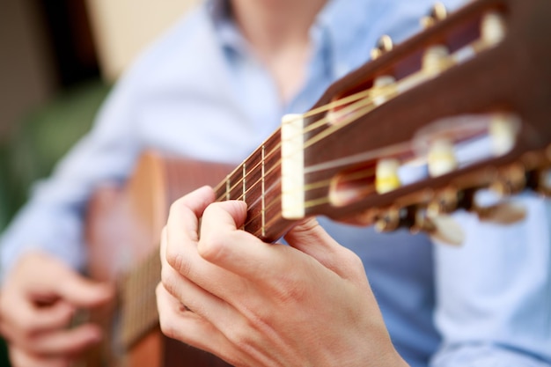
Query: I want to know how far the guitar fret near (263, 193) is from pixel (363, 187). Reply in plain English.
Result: Close to 3.0 in.
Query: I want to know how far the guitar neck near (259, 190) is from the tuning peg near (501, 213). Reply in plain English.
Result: Close to 6.4 in.
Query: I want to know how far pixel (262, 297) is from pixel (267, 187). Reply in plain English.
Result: Close to 2.4 in.
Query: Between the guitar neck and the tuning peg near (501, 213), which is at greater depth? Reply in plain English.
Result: The guitar neck, I'd say.
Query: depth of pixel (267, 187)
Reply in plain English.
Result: About 22.6 in.
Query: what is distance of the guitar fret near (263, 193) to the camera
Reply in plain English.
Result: About 22.7 in.
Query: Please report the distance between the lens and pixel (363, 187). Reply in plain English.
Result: It's roughly 20.4 in from the lens.
